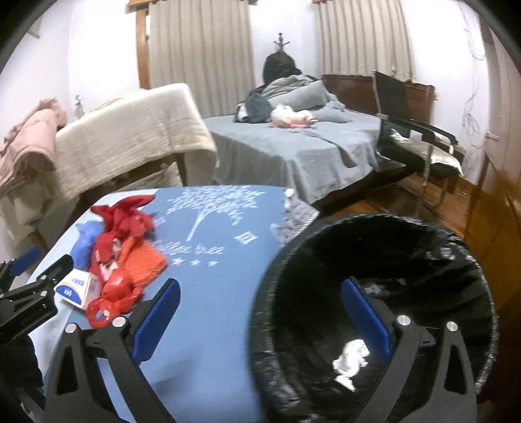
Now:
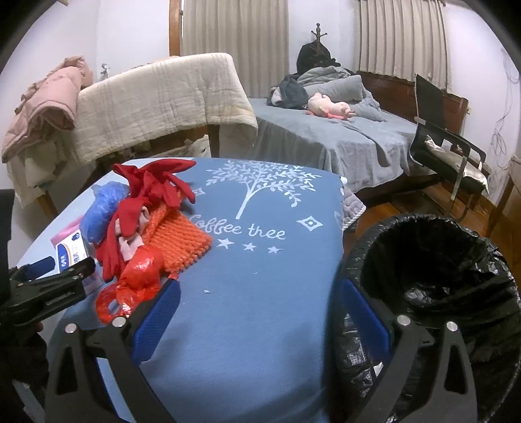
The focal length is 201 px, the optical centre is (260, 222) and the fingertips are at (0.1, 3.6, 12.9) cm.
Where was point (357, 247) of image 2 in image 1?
[280, 255]
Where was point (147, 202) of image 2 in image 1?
[117, 235]
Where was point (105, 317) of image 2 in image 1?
[94, 323]
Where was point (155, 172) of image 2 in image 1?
[124, 208]
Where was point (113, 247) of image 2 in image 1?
[96, 272]
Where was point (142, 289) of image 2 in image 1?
[118, 300]
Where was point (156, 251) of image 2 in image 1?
[125, 271]
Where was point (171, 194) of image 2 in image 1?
[135, 226]
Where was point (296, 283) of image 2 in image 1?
[228, 289]
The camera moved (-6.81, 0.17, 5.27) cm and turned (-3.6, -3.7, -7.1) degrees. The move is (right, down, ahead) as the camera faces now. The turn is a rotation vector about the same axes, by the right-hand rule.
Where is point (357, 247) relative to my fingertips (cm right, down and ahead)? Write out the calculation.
Match in image 1: (280, 255)
Lens distortion: too large to triangulate
Estimated depth ≈ 20.0 cm
Right of the camera ≈ 10.5 cm
Down from the camera ≈ 2.7 cm
From the fingertips = (right, down, depth) − fingertips = (10.5, 2.7, 20.0) − (0.1, 3.6, 12.9) = (10.4, -0.9, 7.1) cm
Between the fingers? no
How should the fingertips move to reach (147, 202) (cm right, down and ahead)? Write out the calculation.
Match in image 1: (117, 235)
Lens distortion: too large to triangulate
Estimated depth ≈ 21.6 cm
Right of the camera ≈ -13.9 cm
Down from the camera ≈ -2.4 cm
From the fingertips = (right, down, depth) − fingertips = (-13.9, -2.4, 21.6) − (0.1, 3.6, 12.9) = (-14.0, -6.0, 8.7) cm
Between the fingers? no
